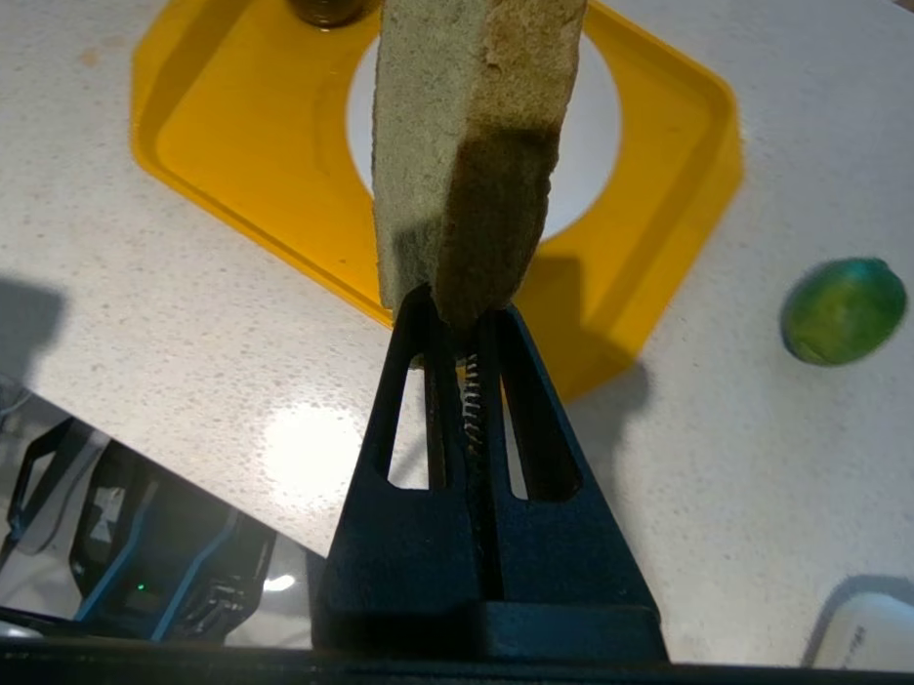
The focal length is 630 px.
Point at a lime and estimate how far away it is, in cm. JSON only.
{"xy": [845, 310], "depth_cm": 42.3}
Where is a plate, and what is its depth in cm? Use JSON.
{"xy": [594, 147], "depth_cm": 46.6}
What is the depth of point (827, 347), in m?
0.432
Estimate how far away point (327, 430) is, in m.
0.471
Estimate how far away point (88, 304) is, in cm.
47.6
